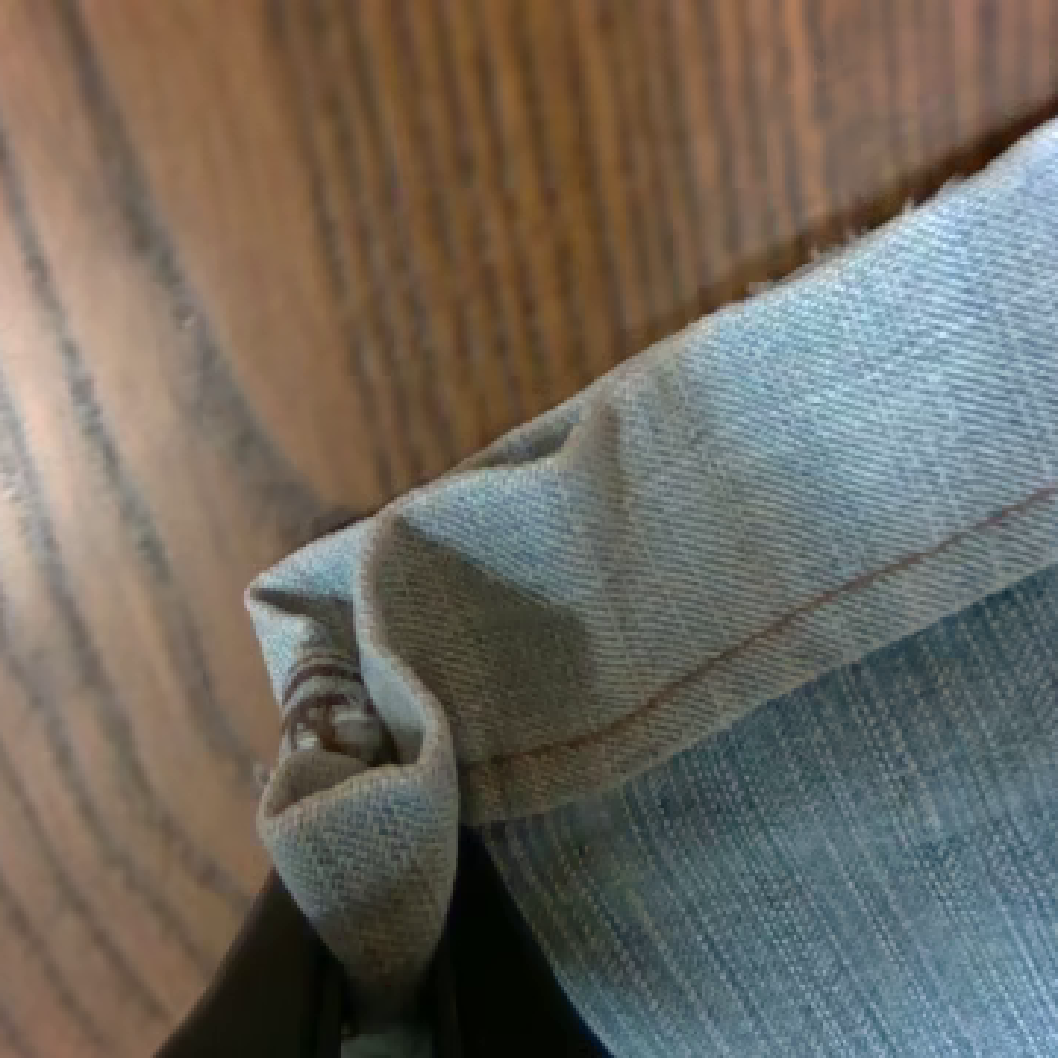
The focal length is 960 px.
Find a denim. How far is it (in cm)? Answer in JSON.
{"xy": [1041, 362], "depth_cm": 7.7}
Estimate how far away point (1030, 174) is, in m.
0.073
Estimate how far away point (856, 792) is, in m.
0.088
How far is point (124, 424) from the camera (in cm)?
8.7
